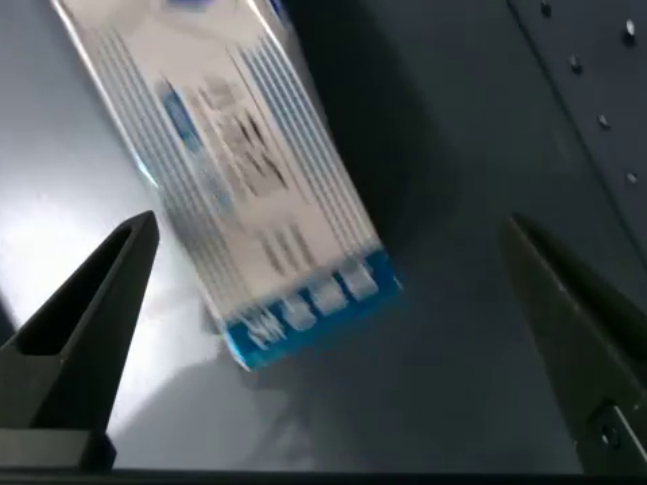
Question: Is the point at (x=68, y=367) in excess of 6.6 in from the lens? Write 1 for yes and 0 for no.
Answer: 0

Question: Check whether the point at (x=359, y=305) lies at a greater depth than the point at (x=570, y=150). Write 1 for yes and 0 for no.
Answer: 0

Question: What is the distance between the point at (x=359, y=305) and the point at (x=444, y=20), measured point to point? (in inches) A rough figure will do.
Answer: About 5 in, straight-line.

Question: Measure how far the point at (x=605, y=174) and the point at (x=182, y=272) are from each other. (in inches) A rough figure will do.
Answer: Approximately 7 in.

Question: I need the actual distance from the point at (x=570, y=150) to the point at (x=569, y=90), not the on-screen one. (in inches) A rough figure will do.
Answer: 1 in

